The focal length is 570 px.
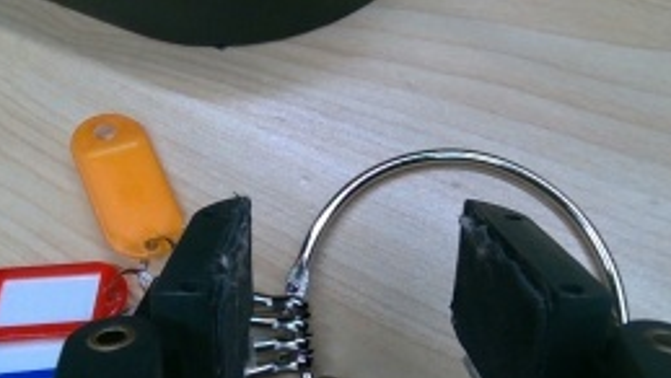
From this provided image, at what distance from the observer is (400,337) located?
0.467 feet

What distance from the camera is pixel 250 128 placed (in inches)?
6.56

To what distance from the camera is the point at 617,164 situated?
160mm

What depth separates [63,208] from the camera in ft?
0.52

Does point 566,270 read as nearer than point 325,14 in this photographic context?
Yes

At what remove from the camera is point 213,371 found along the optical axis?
7.2 centimetres

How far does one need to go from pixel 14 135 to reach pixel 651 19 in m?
0.20

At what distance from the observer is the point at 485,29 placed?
0.584 feet

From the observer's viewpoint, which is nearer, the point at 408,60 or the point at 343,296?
the point at 343,296

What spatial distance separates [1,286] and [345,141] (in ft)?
0.34

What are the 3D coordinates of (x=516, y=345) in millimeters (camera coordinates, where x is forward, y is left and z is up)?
(79, -25, -22)

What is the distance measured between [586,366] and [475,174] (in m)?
0.09

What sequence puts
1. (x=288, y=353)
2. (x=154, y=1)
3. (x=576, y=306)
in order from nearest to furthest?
(x=576, y=306)
(x=288, y=353)
(x=154, y=1)

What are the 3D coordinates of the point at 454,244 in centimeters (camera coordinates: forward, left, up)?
(15.2, -3.2, -1.5)

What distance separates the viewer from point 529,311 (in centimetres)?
7.6

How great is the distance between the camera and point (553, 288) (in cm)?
7.3

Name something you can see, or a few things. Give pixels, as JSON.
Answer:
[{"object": "large steel key ring", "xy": [604, 247]}]

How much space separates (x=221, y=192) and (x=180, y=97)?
35 mm
